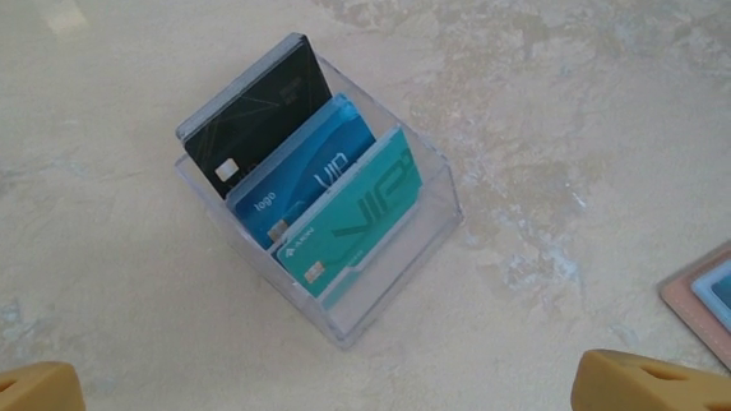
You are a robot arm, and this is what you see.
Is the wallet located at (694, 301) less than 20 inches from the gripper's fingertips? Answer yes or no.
yes

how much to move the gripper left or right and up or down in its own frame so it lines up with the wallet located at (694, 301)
7.7 inches to the right / 3.6 inches down

